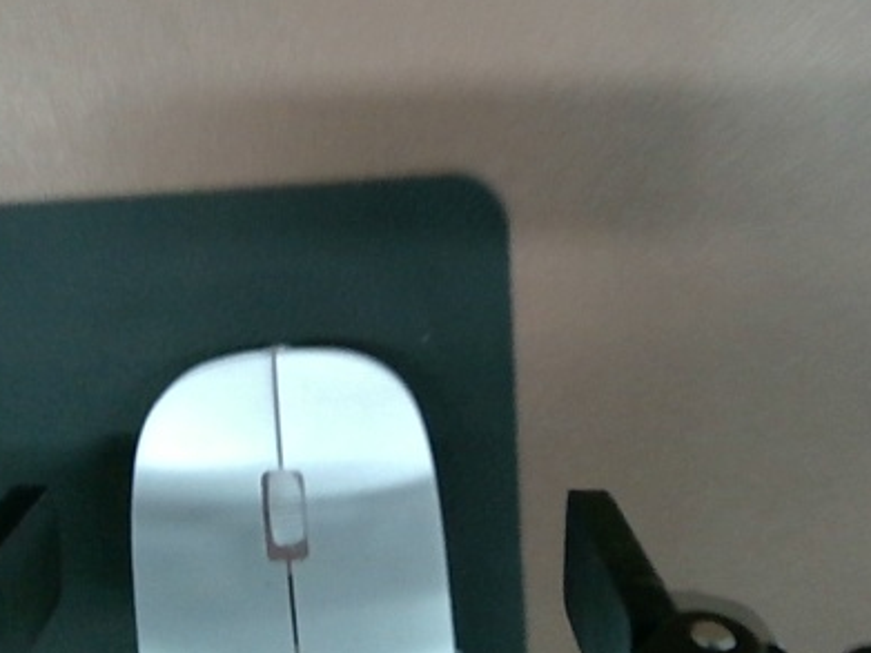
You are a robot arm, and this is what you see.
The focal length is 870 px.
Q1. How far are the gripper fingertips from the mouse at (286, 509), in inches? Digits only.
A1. 0.3

